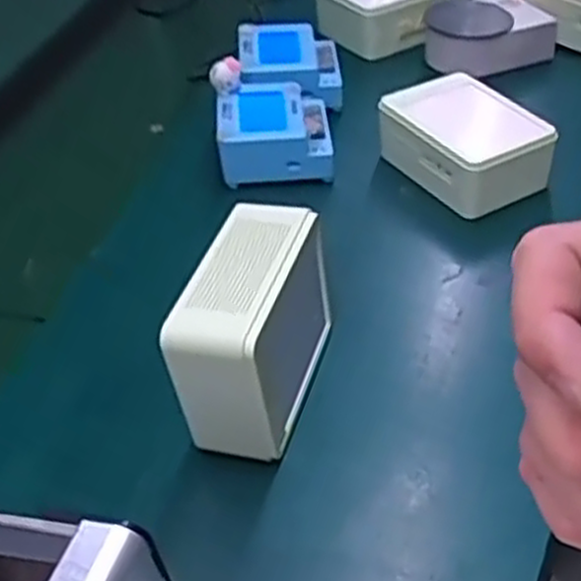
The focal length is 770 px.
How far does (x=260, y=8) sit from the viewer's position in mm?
1010

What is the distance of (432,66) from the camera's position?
2.970 feet

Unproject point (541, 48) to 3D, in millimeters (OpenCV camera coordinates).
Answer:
(283, -266, 889)

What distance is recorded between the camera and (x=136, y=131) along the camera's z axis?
83.2 cm

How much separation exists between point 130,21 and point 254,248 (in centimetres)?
67.8

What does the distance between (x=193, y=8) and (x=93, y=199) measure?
0.423 metres

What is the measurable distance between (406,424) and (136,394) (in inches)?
7.51

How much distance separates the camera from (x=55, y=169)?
78.3cm

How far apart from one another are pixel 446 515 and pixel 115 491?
20.3 centimetres

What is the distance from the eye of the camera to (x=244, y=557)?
1.435 ft

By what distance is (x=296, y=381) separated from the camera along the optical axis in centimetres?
50.7

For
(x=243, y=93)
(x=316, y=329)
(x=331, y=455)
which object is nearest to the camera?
(x=331, y=455)

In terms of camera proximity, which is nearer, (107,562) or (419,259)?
(107,562)

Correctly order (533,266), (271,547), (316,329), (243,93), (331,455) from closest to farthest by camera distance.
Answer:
1. (533,266)
2. (271,547)
3. (331,455)
4. (316,329)
5. (243,93)

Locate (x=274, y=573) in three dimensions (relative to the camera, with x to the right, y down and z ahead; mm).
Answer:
(-10, 162, 428)

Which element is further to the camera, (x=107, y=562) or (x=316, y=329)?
(x=316, y=329)

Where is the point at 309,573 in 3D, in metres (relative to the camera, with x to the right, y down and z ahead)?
(0.009, 0.163, 0.427)

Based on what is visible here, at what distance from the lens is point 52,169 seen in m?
0.781

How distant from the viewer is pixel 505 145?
2.305ft

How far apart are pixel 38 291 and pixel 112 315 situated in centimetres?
6.8

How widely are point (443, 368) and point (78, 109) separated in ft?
1.619

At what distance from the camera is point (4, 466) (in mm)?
527

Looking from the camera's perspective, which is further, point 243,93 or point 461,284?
point 243,93
